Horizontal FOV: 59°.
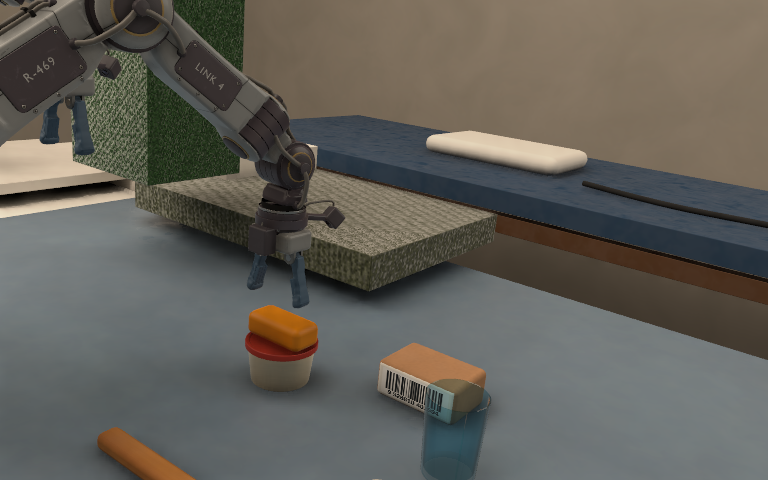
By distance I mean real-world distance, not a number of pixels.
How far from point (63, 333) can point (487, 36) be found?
9.051 ft

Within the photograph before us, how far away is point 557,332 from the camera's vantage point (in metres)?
1.248

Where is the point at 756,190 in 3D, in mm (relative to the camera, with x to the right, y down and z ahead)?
(1204, -160, 2193)

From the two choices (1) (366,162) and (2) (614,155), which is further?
(2) (614,155)

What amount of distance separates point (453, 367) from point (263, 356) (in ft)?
0.871

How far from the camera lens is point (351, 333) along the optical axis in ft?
3.811

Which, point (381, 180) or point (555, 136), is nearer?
point (381, 180)

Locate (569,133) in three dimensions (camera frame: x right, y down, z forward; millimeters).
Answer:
(875, -502, 3201)

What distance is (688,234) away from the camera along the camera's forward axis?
5.143ft

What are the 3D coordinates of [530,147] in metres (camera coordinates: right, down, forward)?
(0.480, -0.303, 2.225)

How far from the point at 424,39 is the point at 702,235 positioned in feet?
7.632

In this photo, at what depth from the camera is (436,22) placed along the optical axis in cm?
350.8

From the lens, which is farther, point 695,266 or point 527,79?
point 527,79

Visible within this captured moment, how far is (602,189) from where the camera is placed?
6.269 ft

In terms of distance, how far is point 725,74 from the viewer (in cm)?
277.0

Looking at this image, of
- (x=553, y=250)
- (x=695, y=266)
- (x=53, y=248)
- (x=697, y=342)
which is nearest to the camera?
(x=697, y=342)

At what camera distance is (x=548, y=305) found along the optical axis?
4.509 ft

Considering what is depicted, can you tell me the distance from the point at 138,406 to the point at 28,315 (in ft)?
1.171

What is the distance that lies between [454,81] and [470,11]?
35.0 cm

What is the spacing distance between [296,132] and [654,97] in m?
1.587

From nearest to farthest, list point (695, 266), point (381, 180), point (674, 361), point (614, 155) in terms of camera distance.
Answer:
point (674, 361), point (695, 266), point (381, 180), point (614, 155)

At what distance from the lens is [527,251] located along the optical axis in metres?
3.442

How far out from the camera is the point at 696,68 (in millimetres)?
2830
